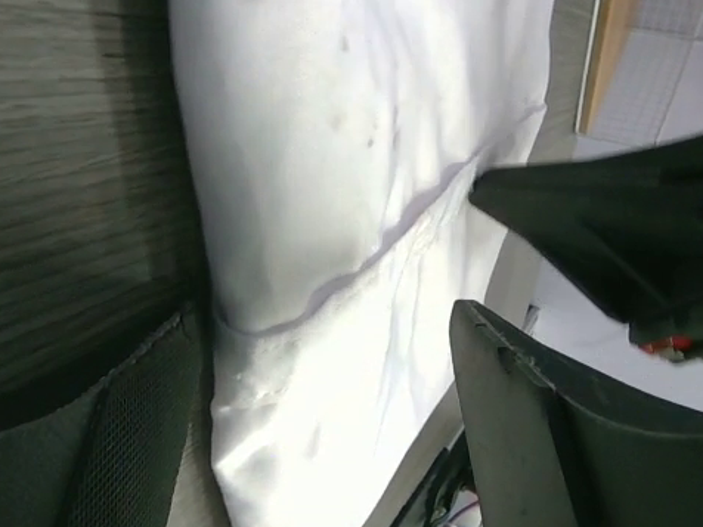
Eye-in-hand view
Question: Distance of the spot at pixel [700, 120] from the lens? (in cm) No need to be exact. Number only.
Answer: 70

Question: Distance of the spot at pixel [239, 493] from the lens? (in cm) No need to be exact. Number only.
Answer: 17

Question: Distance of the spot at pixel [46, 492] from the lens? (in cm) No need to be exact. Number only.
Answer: 7

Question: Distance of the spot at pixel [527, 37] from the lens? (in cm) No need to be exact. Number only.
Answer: 23

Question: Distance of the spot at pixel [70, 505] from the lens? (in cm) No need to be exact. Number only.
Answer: 8

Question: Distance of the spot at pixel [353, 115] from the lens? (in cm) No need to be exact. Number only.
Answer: 13

